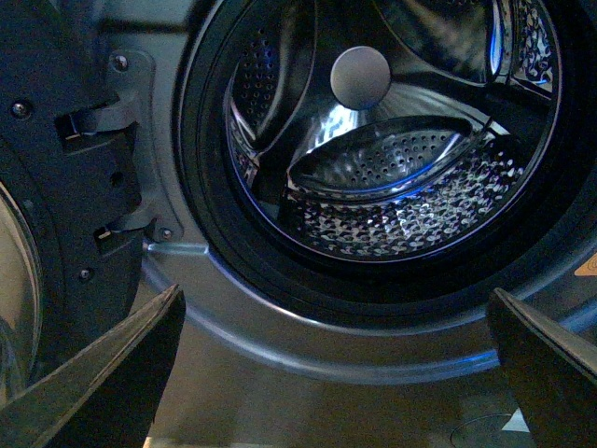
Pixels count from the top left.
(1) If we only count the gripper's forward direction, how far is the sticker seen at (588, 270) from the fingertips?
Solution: Estimated 20.6 centimetres.
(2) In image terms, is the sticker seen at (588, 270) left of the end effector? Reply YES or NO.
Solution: NO
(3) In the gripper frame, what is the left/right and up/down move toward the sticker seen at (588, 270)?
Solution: Move 26.7 centimetres right and 14.3 centimetres down.
